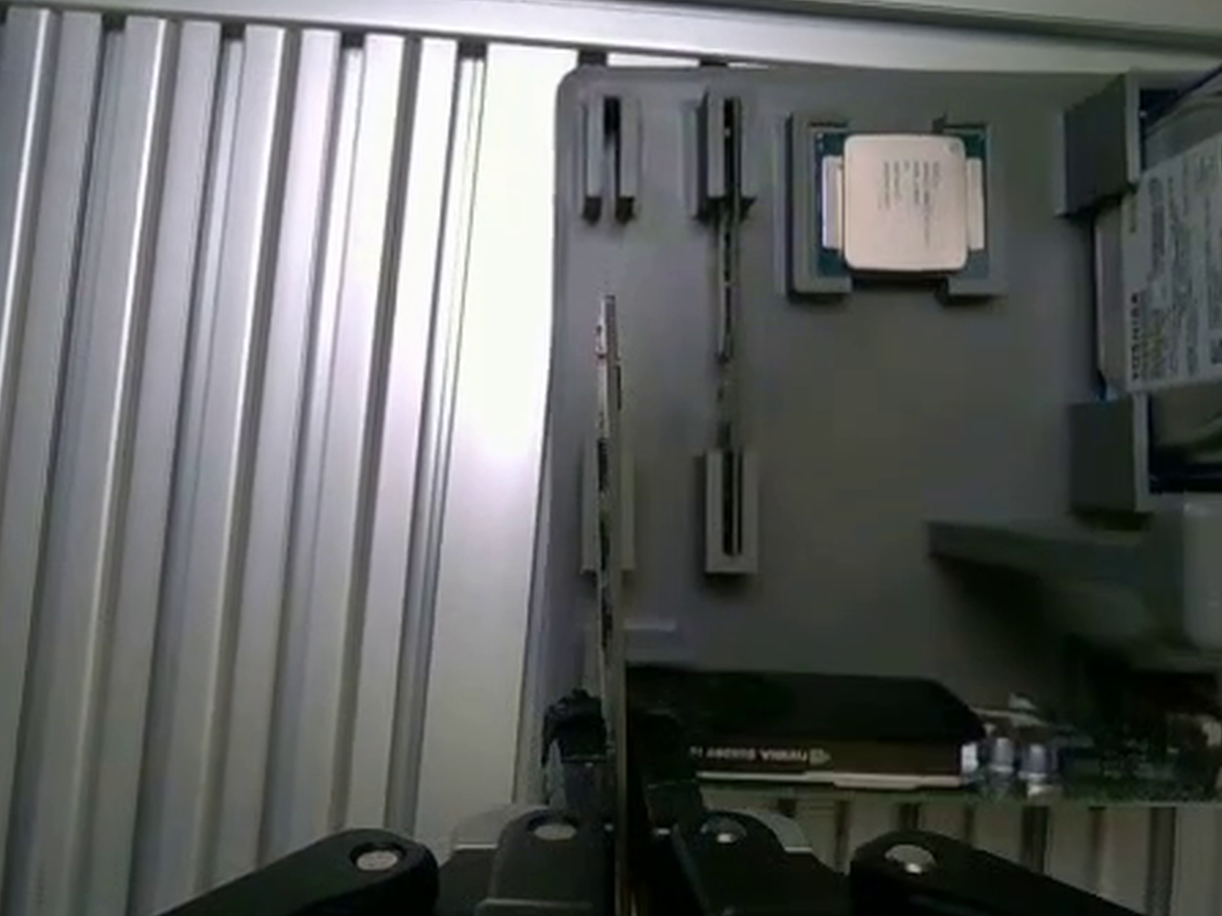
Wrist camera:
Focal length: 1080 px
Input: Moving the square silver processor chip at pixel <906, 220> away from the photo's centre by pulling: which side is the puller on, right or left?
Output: right
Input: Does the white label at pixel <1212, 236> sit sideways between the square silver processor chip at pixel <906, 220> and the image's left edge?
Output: no
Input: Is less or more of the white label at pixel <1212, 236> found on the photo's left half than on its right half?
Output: less
